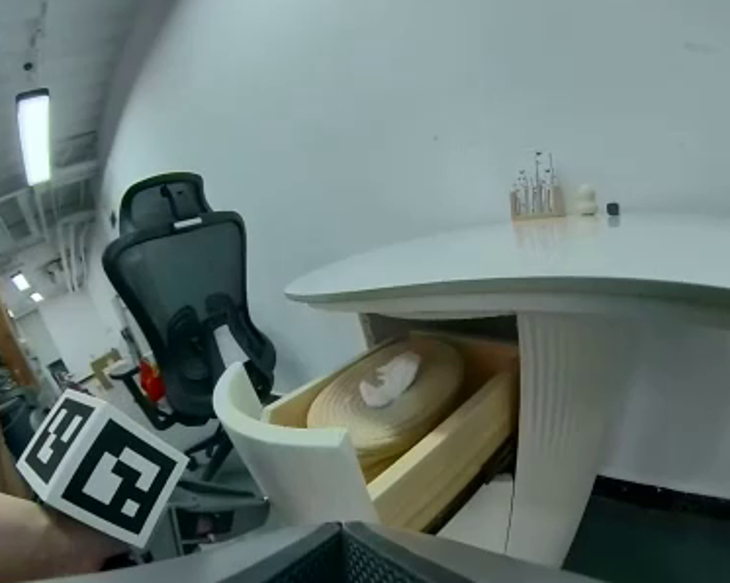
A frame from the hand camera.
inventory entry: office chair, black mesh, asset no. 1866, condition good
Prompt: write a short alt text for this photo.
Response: a white desk with its drawer pulled open stands near a black mesh office chair in a room with pale walls.

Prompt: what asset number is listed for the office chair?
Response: the office chair's asset number is 1866.

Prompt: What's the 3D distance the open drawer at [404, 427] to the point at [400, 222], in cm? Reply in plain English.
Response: Around 62.7 centimeters.

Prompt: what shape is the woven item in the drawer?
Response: round and flat

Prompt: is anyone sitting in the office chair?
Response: no, the chair is empty.

